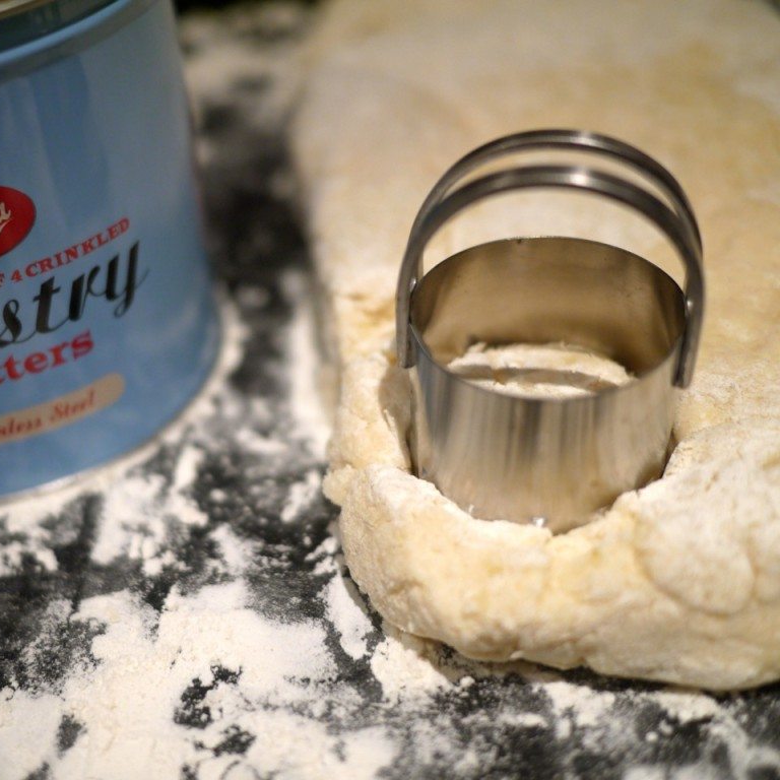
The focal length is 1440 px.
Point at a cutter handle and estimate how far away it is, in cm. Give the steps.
Pixel: (570, 178)
Edge pixels: (423, 205), (695, 221)
Apparent size = sqrt((695 - 423)^2 + (221 - 205)^2) = 272 px
Real size: about 5.3 cm
Depth = focal length * real size / apparent size = 1440 * 5.3 / 272 = 28.1 cm
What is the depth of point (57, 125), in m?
0.305
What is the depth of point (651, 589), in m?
0.278
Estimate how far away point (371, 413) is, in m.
0.323
